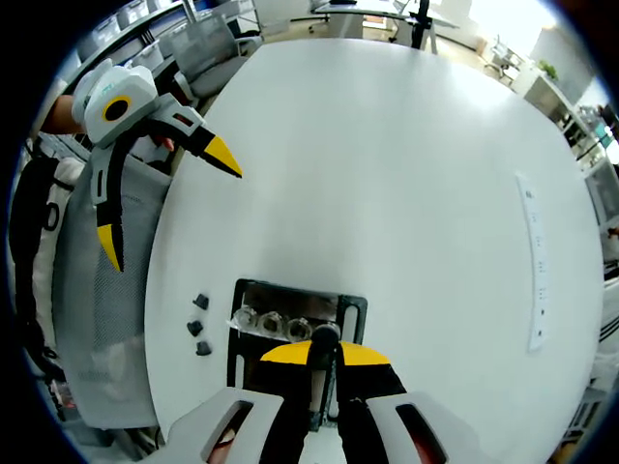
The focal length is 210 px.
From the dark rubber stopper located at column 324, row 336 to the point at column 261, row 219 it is 0.15 m.
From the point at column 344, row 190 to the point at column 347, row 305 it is 0.13 m.
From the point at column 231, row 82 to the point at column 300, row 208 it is 0.37 m.
